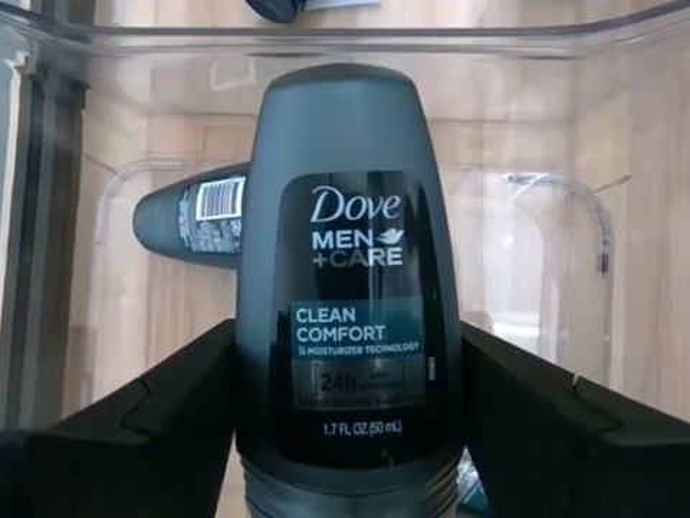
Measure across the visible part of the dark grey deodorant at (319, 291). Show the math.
Real size: about 4.1 cm
Opposite edges: (238, 293), (455, 290)
Size in pixels = sqrt((455 - 238)^2 + (293 - 290)^2) = 217 px
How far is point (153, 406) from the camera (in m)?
0.067
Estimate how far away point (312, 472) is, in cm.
8.0
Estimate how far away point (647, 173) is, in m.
0.190
